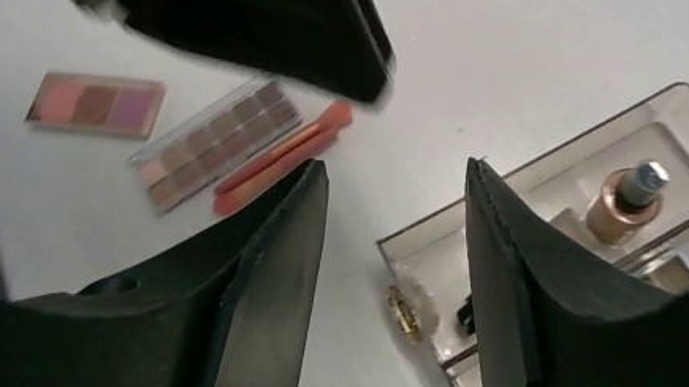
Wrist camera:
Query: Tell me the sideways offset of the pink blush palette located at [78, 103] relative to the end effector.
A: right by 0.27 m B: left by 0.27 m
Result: B
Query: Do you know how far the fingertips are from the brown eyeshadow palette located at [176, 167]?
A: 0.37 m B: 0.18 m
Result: A
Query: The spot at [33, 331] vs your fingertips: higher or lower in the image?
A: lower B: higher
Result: A
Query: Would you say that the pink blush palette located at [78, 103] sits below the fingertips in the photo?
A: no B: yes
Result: A
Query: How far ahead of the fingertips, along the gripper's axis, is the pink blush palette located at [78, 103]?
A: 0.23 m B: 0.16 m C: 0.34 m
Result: A
